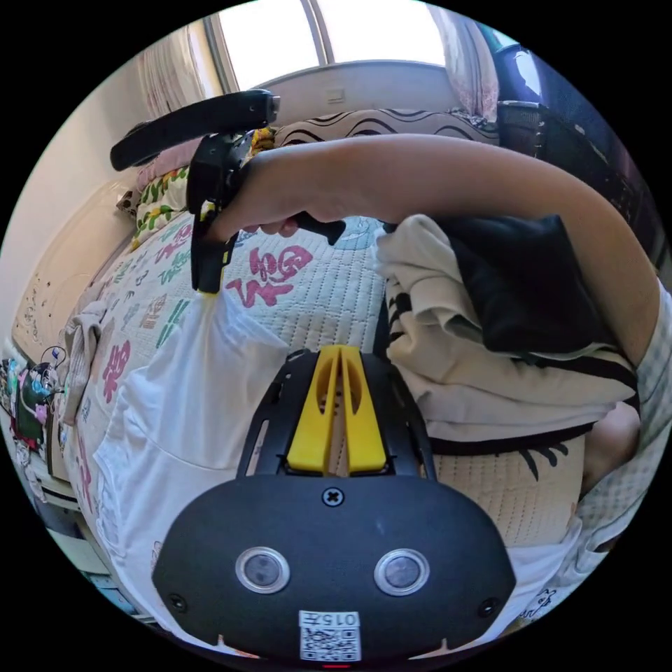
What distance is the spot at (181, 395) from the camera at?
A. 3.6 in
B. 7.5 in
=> B.
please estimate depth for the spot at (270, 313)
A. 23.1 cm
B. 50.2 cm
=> A.
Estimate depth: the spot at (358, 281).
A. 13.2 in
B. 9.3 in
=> B.
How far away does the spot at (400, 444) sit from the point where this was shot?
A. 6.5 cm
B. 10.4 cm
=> A.
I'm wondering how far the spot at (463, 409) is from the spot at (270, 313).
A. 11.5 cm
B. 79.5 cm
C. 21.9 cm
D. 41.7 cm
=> C.
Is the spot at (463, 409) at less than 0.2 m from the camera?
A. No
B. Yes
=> B.
